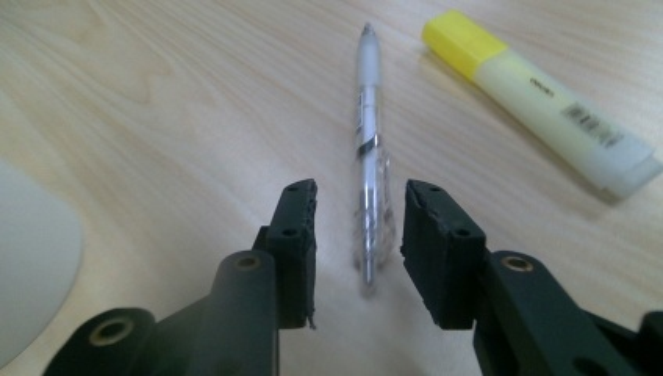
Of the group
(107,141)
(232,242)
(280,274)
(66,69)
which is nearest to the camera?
(280,274)

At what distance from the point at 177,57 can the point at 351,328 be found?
17.8 cm

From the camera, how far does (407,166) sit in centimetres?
15.0

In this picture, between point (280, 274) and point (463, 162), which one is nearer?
point (280, 274)

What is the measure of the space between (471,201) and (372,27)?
0.123 metres

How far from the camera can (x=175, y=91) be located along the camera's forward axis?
18.3 cm

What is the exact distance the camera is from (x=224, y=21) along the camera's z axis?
0.702 feet

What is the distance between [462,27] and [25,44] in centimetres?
26.4

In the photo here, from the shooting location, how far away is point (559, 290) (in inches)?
2.44

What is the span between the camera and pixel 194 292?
0.416ft

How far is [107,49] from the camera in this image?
20.6cm

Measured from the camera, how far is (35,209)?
0.121 m

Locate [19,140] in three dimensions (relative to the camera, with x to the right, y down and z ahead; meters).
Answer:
(-0.159, -0.025, 0.172)

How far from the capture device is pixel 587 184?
14.0 centimetres

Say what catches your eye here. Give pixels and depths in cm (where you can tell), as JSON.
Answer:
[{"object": "table", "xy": [155, 94], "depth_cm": 18.3}, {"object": "clear pen", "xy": [368, 148]}]

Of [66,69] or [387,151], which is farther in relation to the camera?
[66,69]

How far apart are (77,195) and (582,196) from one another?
0.716 feet

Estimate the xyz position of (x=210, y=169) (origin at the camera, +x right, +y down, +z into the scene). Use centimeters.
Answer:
(-5.5, -0.9, 15.5)
